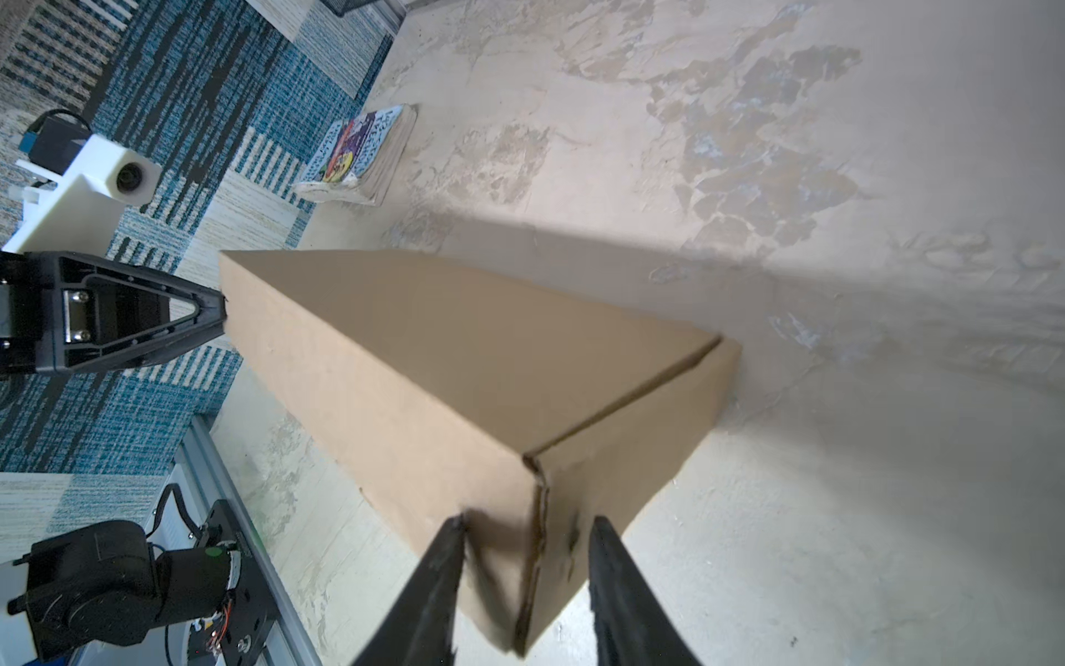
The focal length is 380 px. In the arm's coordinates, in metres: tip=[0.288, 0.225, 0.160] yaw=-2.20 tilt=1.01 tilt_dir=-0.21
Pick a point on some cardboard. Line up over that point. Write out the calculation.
Cardboard: pixel (497, 398)
Spot straight below the gripper: (522, 542)
Offset right in the image ≈ -0.003 m
Offset up in the image ≈ 0.033 m
Image right, in the arm's axes = (cos(yaw), sin(yaw)) = (cos(-2.20), sin(-2.20)) = (-0.589, -0.808)
Image up, in the arm's axes = (-sin(yaw), cos(yaw)) = (0.808, -0.589)
Move = offset right · image right + offset up · image up = -0.003 · (-0.589, -0.808) + 0.033 · (0.808, -0.589) = (0.028, -0.017) m
Goal = tip + move = (0.288, 0.225) + (0.028, -0.017) = (0.316, 0.208) m
Length of the move = √(0.028² + (-0.017)²) = 0.033 m
Lined up before moving (within 0.02 m)? 0.033 ≥ 0.02, so no
